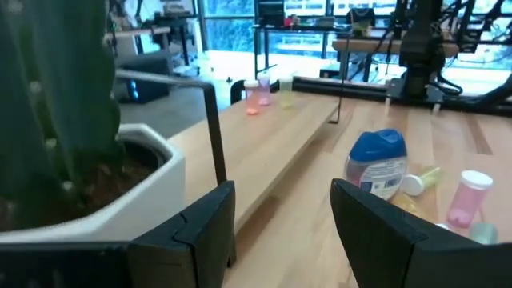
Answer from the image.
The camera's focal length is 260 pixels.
Question: distance from camera to the ribbed cactus located at (59, 110) in centimeters? Leave out the unit.
Answer: 12.5

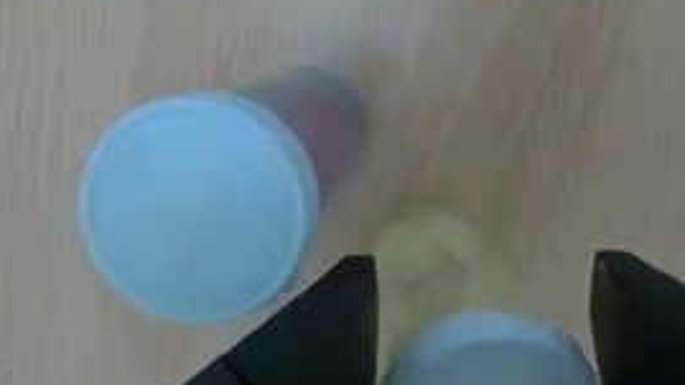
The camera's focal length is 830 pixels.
Question: distance from camera to the white cap located at (199, 200) in centimeters? Leave out the unit.
Answer: 9.0

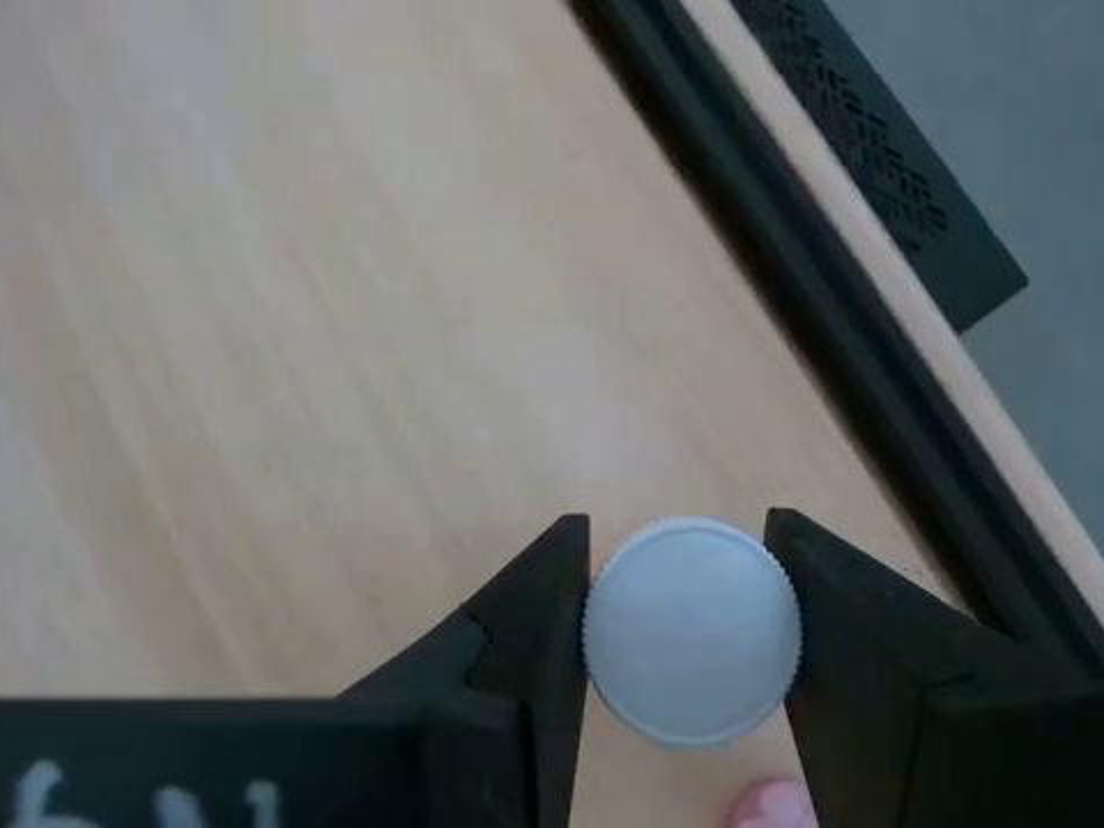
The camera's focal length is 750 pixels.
Question: distance from camera to the round white cap located at (691, 629) in centimeters? Leave out the unit.
Answer: 8.7

